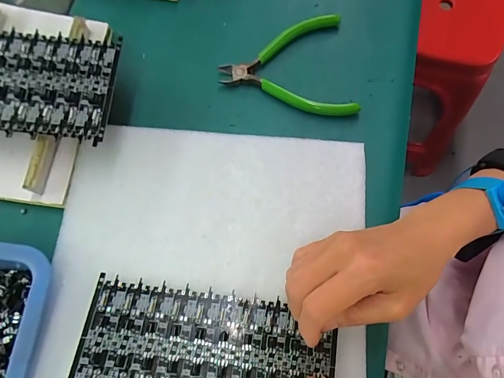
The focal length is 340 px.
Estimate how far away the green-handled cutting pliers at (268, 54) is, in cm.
28.7
